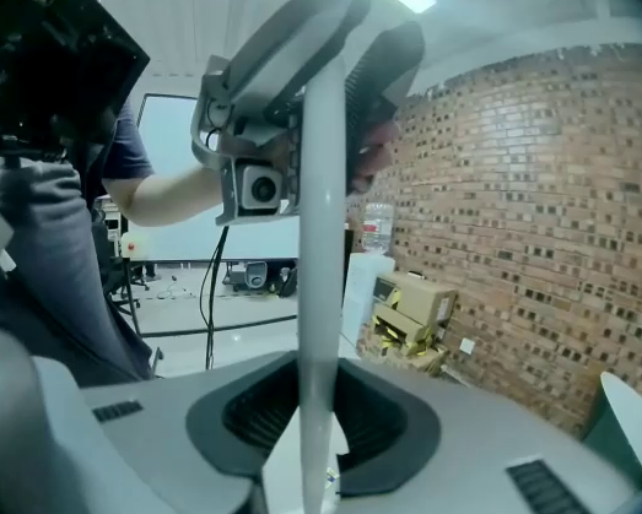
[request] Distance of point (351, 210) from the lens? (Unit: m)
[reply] 2.276
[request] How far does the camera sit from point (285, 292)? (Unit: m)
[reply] 2.554
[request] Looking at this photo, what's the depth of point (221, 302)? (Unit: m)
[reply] 2.178
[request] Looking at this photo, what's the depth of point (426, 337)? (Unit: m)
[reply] 1.106
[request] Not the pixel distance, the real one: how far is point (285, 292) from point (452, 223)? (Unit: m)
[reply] 2.140
